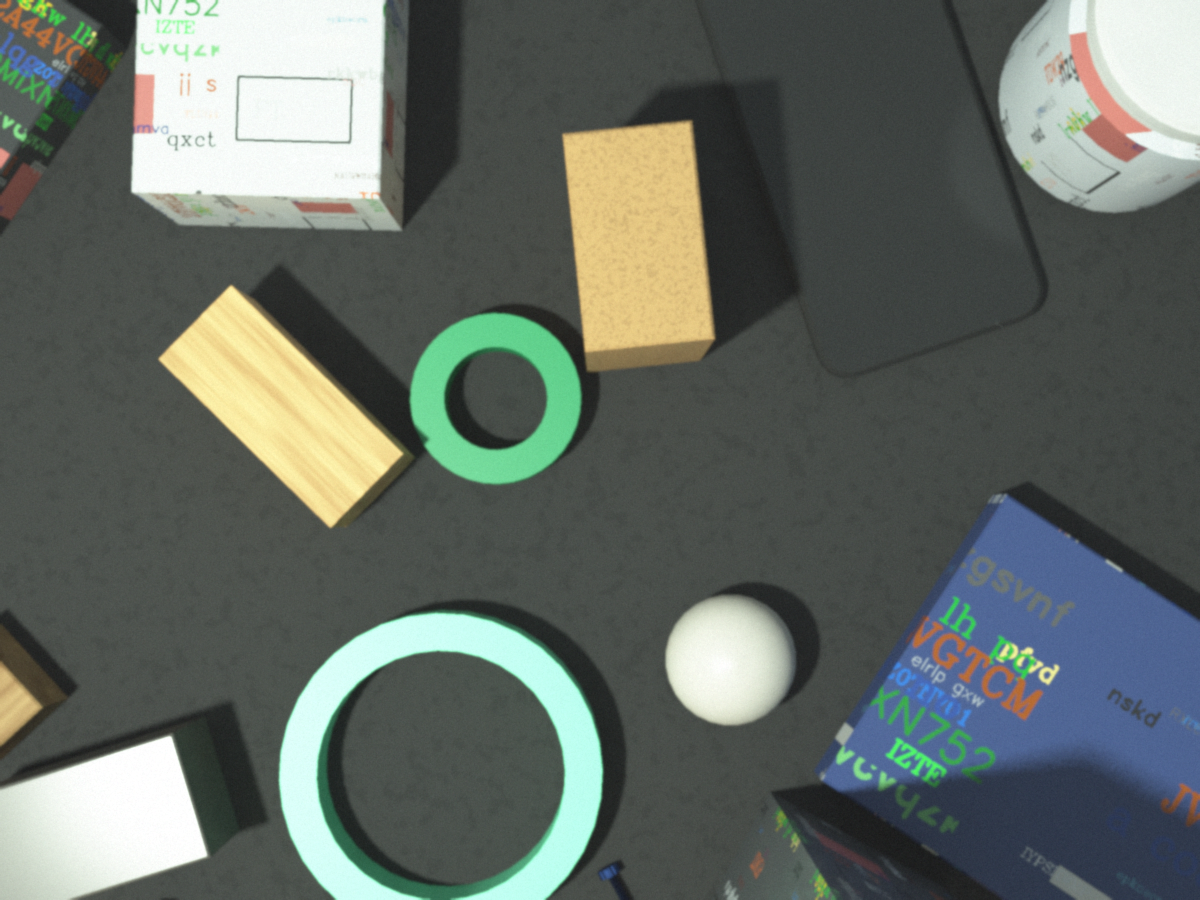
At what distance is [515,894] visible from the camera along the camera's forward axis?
2.108 ft

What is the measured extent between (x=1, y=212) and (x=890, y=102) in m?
0.280

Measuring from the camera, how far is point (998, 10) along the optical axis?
675mm

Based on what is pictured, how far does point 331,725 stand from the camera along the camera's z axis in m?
0.661

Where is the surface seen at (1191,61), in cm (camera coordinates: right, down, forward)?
(15.3, -10.1, 54.8)

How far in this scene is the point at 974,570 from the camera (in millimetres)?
645

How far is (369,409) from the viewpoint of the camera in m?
0.671

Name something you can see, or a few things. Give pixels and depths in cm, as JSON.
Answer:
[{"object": "ball", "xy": [730, 659], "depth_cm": 62.9}]

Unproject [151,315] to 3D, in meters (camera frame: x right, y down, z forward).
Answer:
(-0.143, -0.043, 0.672)

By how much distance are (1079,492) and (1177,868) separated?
11.9cm

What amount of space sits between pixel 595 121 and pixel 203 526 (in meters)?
0.179

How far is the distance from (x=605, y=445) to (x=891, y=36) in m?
0.157

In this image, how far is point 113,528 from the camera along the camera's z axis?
0.670 metres

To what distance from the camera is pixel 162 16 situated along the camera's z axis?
23.76 inches

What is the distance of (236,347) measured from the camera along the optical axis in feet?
2.062

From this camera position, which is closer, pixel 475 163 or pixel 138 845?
pixel 138 845

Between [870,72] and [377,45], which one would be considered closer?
[377,45]
